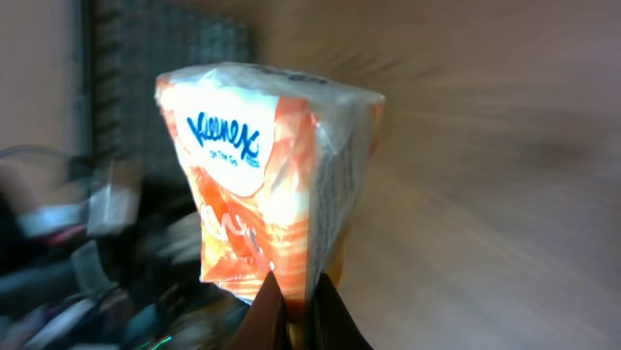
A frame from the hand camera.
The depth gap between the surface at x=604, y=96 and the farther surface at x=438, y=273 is 9.9 centimetres.
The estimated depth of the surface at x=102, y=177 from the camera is 24.7 centimetres.
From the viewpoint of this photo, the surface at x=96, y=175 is 24.6 centimetres away.
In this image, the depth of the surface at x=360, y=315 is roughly 39.4 centimetres.
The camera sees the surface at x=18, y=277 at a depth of 25.0 centimetres.
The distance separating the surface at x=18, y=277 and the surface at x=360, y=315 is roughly 34.4 centimetres.
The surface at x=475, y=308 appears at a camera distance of 28.6 centimetres.
